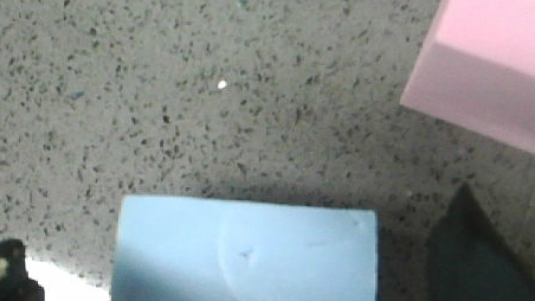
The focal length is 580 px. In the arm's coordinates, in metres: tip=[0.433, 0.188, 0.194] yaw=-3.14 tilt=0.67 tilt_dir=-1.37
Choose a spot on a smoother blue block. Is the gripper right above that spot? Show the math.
Smoother blue block: pixel (243, 300)
Going straight down, the gripper lands at: (243, 279)
Error right in the picture: about 0.000 m
Error up in the picture: about -0.005 m
Picture right, in the arm's axes = (cos(yaw), sin(yaw)) = (cos(-3.14), sin(-3.14)) = (-1.000, -0.002)
Picture up, in the arm's axes = (-sin(yaw), cos(yaw)) = (0.002, -1.000)
Move = error right * picture right + error up * picture up = 0.000 * (-1.000, -0.002) + (-0.005) * (0.002, -1.000) = (0.000, 0.005) m
Goal = tip + move = (0.433, 0.188) + (0.000, 0.005) = (0.433, 0.193) m
Distance to move = sqrt(0.000^2 + 0.005^2) = 0.005 m
Lined up (within 0.02 m)? 0.005 < 0.02, so yes
